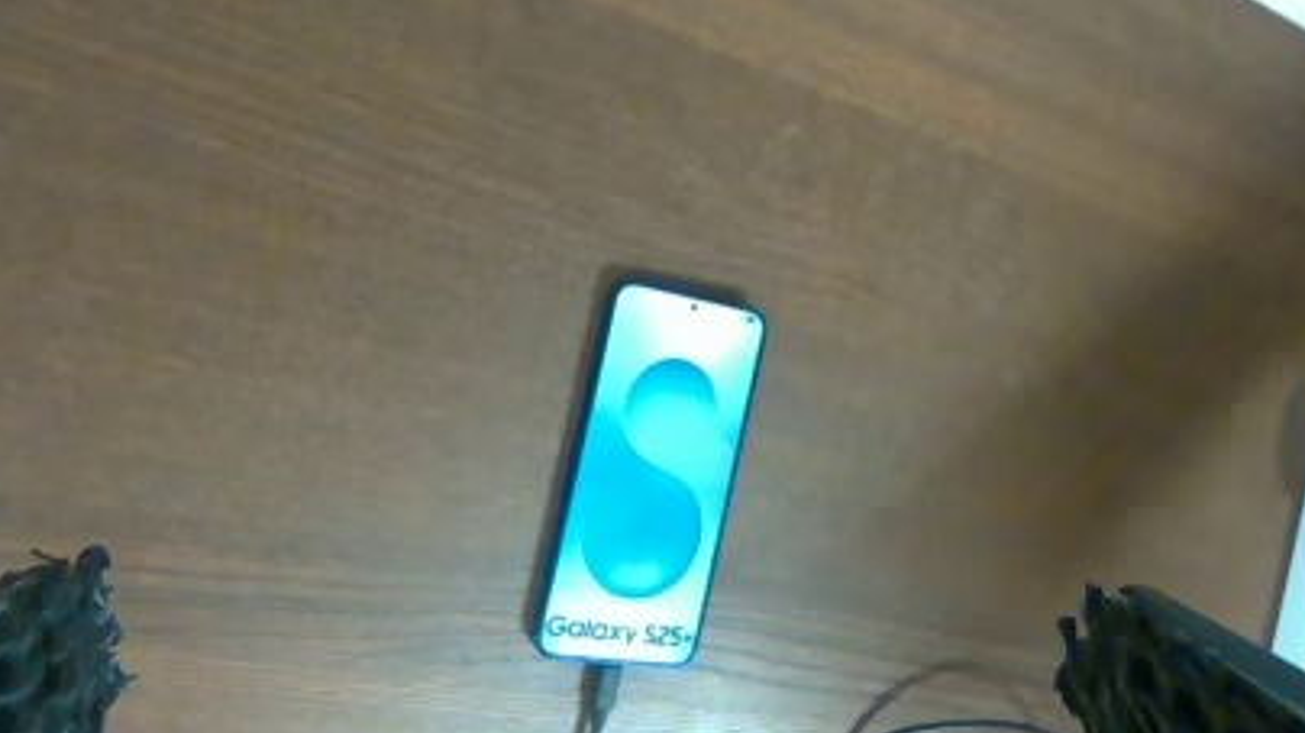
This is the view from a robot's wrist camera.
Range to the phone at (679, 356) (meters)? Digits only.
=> 0.446
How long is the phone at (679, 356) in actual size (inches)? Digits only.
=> 6.1
